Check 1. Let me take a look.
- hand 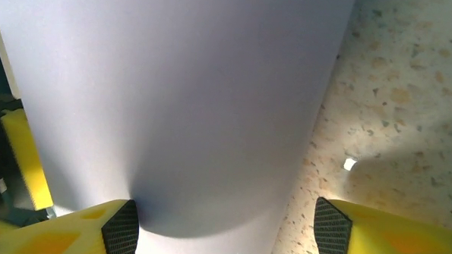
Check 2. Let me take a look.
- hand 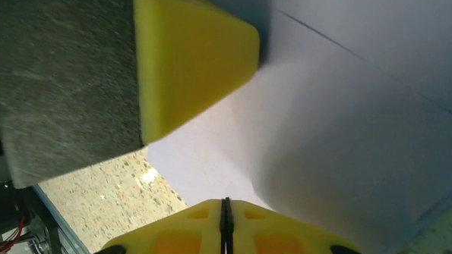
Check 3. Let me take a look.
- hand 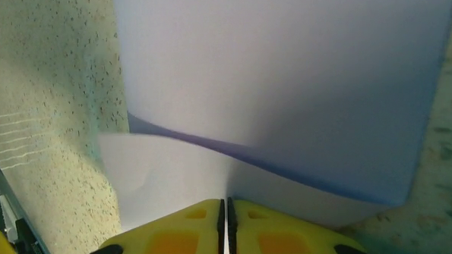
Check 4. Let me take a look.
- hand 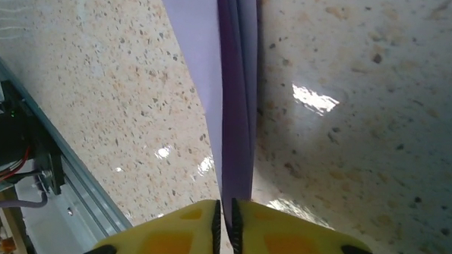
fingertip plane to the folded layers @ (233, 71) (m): 0.02
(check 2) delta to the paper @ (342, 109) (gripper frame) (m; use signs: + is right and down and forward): 0.03, -0.04, 0.00
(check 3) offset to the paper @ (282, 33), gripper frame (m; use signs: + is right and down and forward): 0.01, -0.05, 0.01
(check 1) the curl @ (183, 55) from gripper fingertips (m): 0.05
